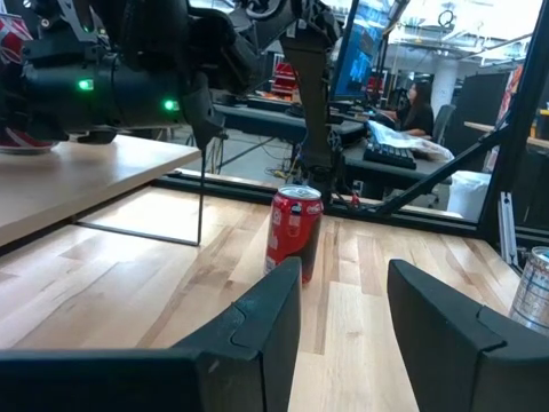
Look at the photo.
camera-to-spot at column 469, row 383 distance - 58 millimetres.
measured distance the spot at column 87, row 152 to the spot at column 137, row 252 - 165 millimetres.
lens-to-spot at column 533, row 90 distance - 637 millimetres.
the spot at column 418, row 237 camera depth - 704 millimetres.
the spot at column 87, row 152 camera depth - 422 millimetres.
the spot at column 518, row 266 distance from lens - 626 millimetres.
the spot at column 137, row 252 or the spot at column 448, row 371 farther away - The spot at column 137, row 252.
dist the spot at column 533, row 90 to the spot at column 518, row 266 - 325 millimetres.
